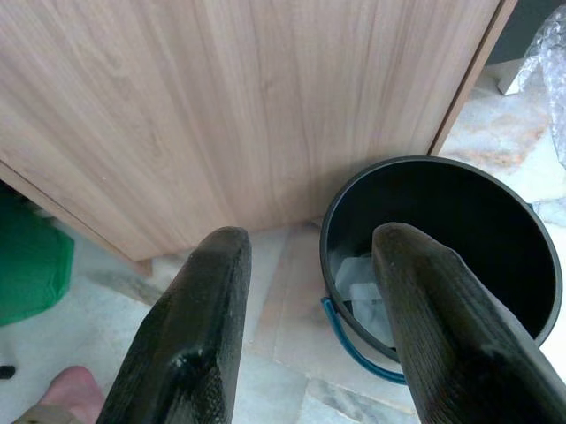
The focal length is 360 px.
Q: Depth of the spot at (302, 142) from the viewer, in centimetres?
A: 47 cm
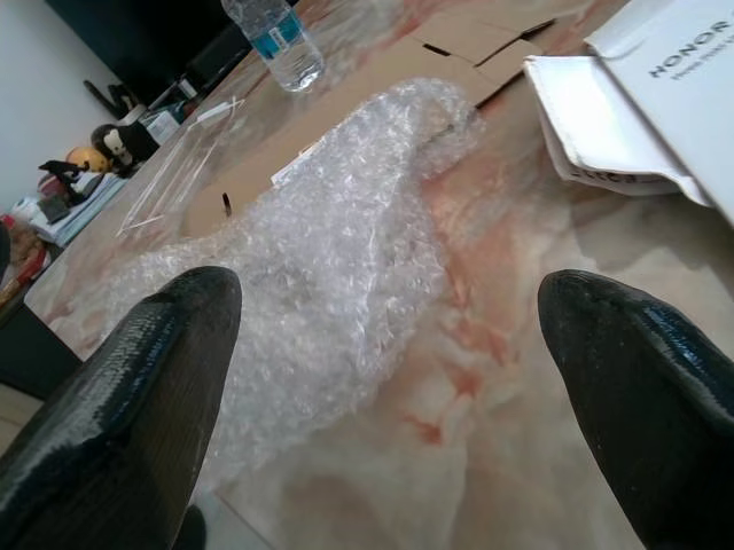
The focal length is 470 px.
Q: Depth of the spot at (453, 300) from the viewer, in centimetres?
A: 20 cm
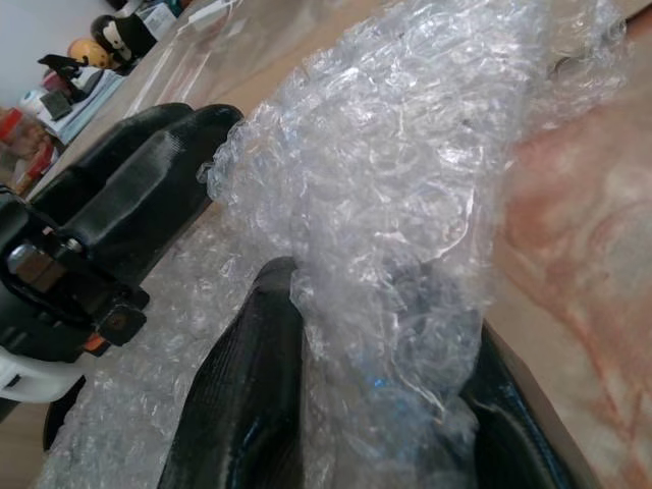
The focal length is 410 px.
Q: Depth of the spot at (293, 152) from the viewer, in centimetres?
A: 10 cm
